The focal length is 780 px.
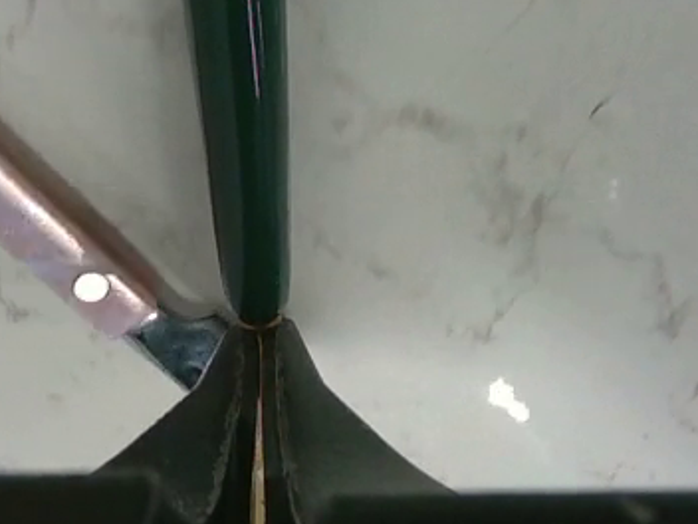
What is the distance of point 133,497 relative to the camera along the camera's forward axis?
0.03 metres

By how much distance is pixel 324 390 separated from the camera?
0.343 ft

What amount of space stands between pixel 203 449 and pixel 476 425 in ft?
0.31

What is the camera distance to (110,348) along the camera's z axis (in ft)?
0.53

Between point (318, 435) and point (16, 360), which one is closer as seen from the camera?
point (318, 435)

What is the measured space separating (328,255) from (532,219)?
0.112ft

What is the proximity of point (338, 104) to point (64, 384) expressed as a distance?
0.10 m

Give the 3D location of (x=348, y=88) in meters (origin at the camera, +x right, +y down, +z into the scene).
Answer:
(0.000, -0.025, 0.111)

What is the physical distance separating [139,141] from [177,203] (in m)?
0.01

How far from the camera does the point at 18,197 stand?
0.435 ft

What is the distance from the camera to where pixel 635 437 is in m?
0.16

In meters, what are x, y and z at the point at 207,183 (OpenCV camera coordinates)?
(-0.023, -0.013, 0.126)

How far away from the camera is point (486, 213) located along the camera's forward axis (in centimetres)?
12.5

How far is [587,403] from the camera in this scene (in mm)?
158

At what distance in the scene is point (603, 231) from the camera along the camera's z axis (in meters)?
0.13

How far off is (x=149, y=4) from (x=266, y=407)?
5.7 cm

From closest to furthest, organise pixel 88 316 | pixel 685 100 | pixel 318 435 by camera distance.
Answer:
pixel 318 435
pixel 685 100
pixel 88 316

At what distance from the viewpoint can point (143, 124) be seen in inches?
4.67

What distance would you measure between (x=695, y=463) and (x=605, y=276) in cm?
6.0

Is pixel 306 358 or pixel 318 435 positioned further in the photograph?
pixel 306 358

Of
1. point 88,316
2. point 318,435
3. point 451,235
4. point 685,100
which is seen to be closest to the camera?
point 318,435

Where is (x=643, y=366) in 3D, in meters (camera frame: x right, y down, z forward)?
(0.053, 0.019, 0.148)

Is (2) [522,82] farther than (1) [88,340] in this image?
No
